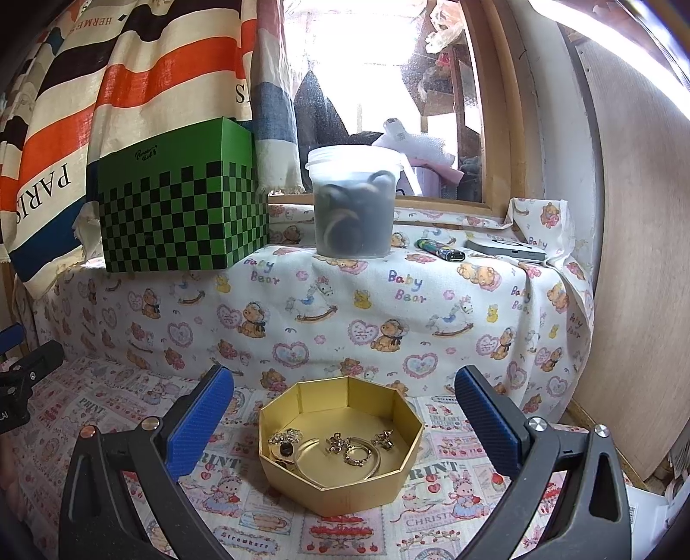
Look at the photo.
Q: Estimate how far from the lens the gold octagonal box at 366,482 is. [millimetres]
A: Roughly 126mm
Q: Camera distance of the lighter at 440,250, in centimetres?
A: Roughly 25.7cm
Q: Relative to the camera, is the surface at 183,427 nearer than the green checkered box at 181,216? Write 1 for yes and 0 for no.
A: 1
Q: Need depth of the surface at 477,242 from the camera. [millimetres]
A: Roughly 283mm
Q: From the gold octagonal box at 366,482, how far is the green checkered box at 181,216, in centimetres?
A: Roughly 24.5cm
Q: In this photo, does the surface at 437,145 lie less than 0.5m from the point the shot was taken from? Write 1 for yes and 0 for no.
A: 1
